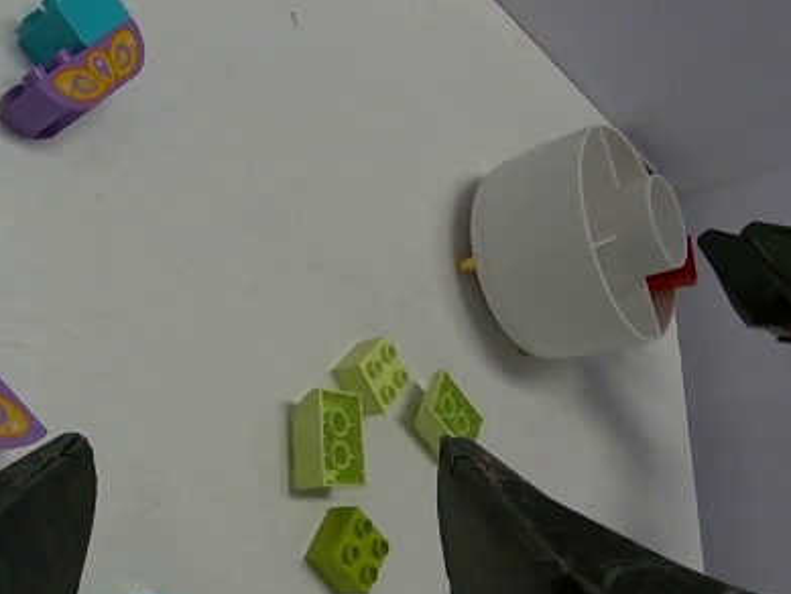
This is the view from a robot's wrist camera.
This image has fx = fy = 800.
Looking through the camera, the lime brick located at 350,550 is about 0.38 m away.
Width-wise, the lime brick located at 350,550 comes in at 0.04 m.
